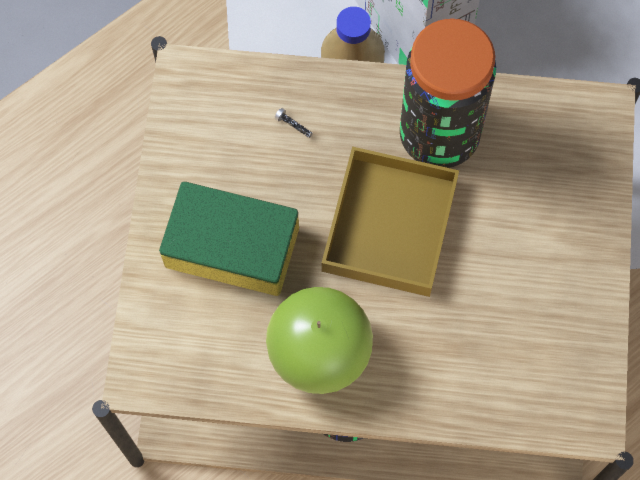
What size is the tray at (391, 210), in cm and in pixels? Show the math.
True size ≈ 10.6 cm
Endpoints: (374, 283), (404, 158)
Size in pixels = sqrt((404 - 374)^2 + (283 - 158)^2) = 129 px
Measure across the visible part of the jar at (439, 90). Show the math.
True size ≈ 6.5 cm
Endpoints: (404, 82), (488, 101)
Size in pixels = sqrt((488 - 404)^2 + (101 - 82)^2) = 86 px
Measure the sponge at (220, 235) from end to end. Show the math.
True size ≈ 9.9 cm
Endpoints: (168, 222), (291, 253)
Size in pixels = sqrt((291 - 168)^2 + (253 - 222)^2) = 127 px
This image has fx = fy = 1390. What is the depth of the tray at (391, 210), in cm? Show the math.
Distance from the camera = focal length * true size / size in pixels = 1390 * 10.6 / 129 = 114.2 cm
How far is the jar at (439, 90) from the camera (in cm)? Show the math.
Distance from the camera = focal length * true size / size in pixels = 1390 * 6.5 / 86 = 105.1 cm
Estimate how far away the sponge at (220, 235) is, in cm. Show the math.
Distance from the camera = focal length * true size / size in pixels = 1390 * 9.9 / 127 = 108.4 cm
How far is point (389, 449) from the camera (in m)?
1.26
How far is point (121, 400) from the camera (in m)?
1.07
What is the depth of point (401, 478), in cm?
125.0
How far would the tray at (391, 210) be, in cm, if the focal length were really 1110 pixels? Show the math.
Distance from the camera = focal length * true size / size in pixels = 1110 * 10.6 / 129 = 91.2 cm
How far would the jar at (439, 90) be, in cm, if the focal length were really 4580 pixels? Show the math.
Distance from the camera = focal length * true size / size in pixels = 4580 * 6.5 / 86 = 346.2 cm
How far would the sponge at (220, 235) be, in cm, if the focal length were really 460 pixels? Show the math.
Distance from the camera = focal length * true size / size in pixels = 460 * 9.9 / 127 = 35.9 cm
